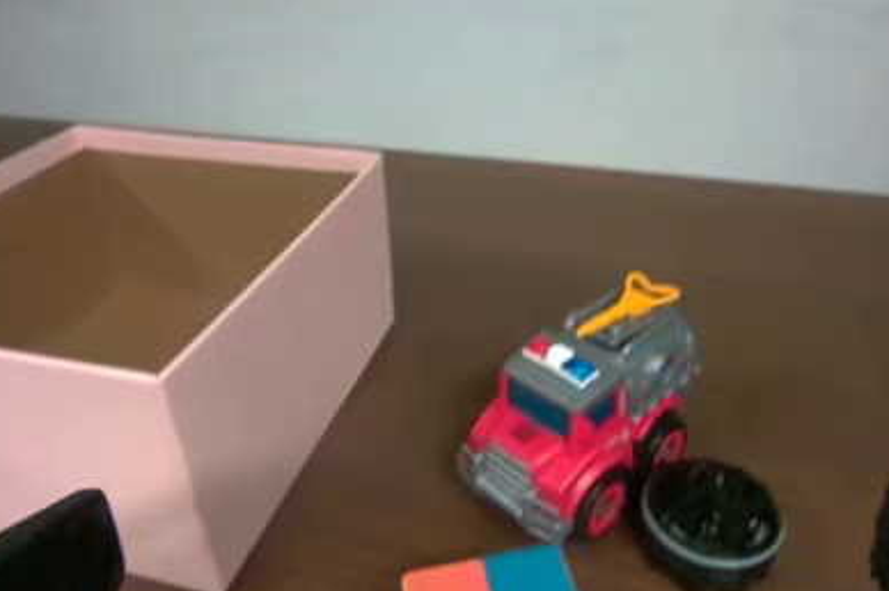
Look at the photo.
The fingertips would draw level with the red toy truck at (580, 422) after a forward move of 5.9 inches.
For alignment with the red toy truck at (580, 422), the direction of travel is right.
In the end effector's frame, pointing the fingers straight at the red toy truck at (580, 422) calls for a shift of 1.4 inches right and 3.8 inches down.
